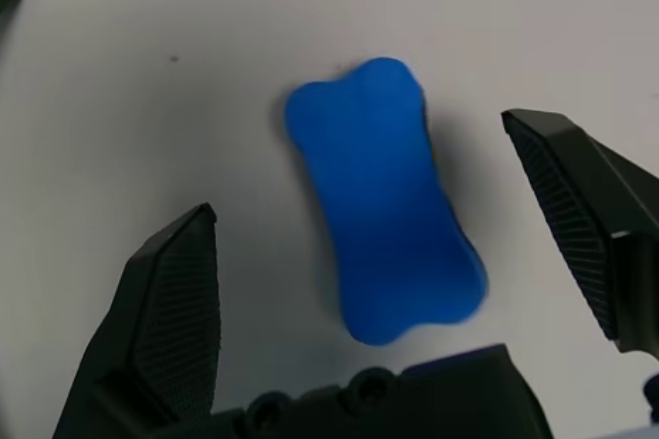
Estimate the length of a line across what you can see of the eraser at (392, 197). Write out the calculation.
Physical size ≈ 3.0 cm
Endpoints: (324, 218), (439, 183)
Size in pixels = √((439 - 324)² + (218 - 183)²) = 120 px
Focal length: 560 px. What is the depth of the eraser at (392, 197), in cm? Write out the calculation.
Distance = focal length × physical size / size in pixels = 560 × 3.0 / 120 = 14.0 cm
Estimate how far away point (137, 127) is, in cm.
15.5
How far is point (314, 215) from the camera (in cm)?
15.2
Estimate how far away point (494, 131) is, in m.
0.14
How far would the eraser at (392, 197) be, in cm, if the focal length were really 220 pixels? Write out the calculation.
Distance = focal length × physical size / size in pixels = 220 × 3.0 / 120 = 5.5 cm
